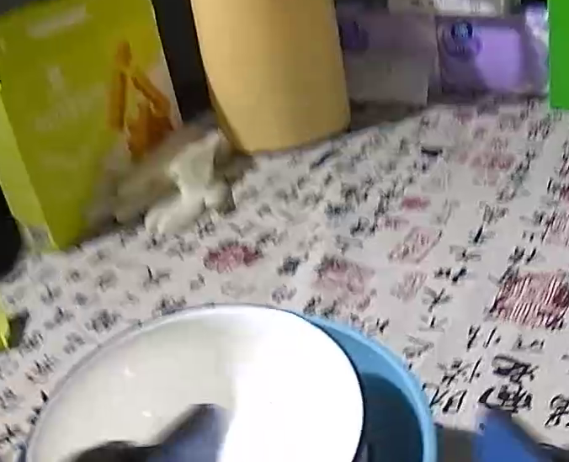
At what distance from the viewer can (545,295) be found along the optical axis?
35.2 cm

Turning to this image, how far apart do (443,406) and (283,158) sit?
361 millimetres

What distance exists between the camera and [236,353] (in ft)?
0.750

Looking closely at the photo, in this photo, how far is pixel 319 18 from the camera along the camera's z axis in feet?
1.921

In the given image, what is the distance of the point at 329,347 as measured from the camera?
0.210 metres

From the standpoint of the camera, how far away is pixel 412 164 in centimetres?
54.9

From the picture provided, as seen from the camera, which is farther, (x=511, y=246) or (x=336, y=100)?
(x=336, y=100)

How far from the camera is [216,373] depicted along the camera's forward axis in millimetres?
222

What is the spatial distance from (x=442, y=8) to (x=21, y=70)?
44.0 centimetres

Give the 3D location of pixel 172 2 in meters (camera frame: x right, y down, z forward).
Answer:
(-0.610, -1.216, 3.149)

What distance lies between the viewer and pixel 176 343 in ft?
0.773

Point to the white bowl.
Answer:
(216, 395)

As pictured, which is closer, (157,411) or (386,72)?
(157,411)

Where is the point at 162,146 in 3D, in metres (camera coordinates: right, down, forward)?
(-0.118, -0.081, 0.593)

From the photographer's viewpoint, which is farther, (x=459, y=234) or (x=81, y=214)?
(x=81, y=214)

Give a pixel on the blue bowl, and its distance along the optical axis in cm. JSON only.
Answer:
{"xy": [401, 453], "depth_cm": 19.4}

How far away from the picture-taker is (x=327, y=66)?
2.000 feet

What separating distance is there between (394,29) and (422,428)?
0.586 metres

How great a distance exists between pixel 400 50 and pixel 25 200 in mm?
442

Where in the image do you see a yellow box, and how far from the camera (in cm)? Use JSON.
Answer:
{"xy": [73, 100], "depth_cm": 52.0}
